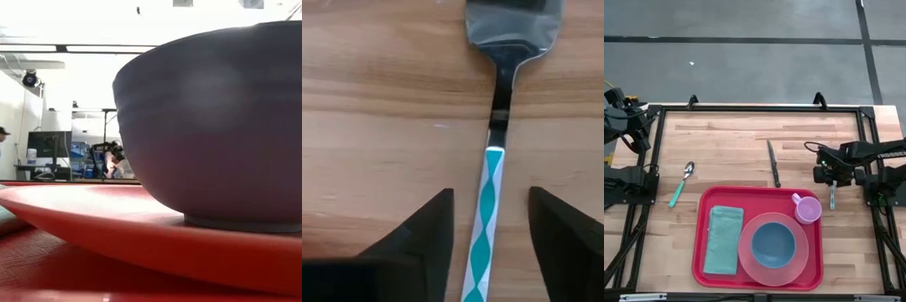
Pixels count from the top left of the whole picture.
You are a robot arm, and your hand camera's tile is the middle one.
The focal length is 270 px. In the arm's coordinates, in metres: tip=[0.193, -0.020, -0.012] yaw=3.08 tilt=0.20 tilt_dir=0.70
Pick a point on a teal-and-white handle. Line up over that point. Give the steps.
Teal-and-white handle: at (486, 226)
Spot straight below the gripper: (490, 196)
Error right in the picture: about 0.000 m
Error up in the picture: about -0.015 m
Picture right, in the arm's axes = (cos(yaw), sin(yaw)) = (cos(3.08), sin(3.08)) = (-0.998, 0.062)
Picture up, in the arm's axes = (-sin(yaw), cos(yaw)) = (-0.062, -0.998)
Move = error right * picture right + error up * picture up = 0.000 * (-0.998, 0.062) + (-0.015) * (-0.062, -0.998) = (0.001, 0.015) m
Target = tip + move = (0.193, -0.020) + (0.001, 0.015) = (0.194, -0.005) m
Distance to move = sqrt(0.001^2 + 0.015^2) = 0.015 m
Already lined up (within 0.02 m)? 0.015 < 0.02, so yes
